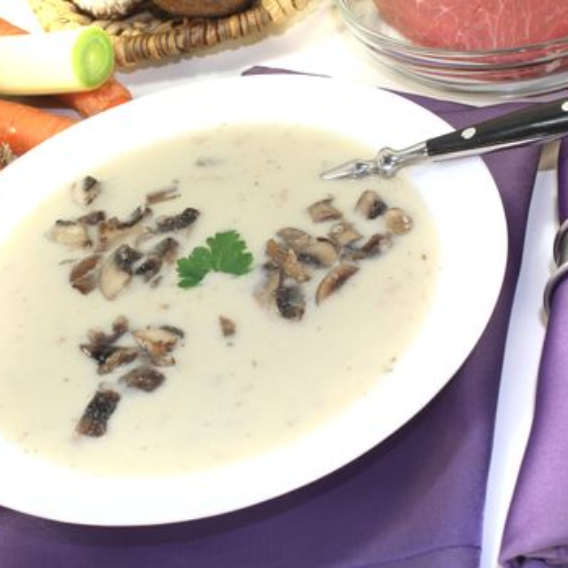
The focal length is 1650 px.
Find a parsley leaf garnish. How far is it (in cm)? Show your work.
Pixel: (215, 258)
Endpoints: (179, 273), (245, 247)
Size in the image = sqrt((245 - 179)^2 + (273 - 247)^2) = 71 px
Physical size ≈ 2.8 cm
Distance from the camera = focal length * physical size / size in the image = 1650 * 2.8 / 71 = 65.1 cm
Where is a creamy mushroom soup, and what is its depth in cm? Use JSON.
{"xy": [211, 338], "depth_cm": 62.1}
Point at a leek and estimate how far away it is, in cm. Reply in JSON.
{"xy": [36, 62], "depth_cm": 79.7}
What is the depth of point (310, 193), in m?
0.672
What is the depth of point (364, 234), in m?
0.646
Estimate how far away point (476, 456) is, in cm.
59.3
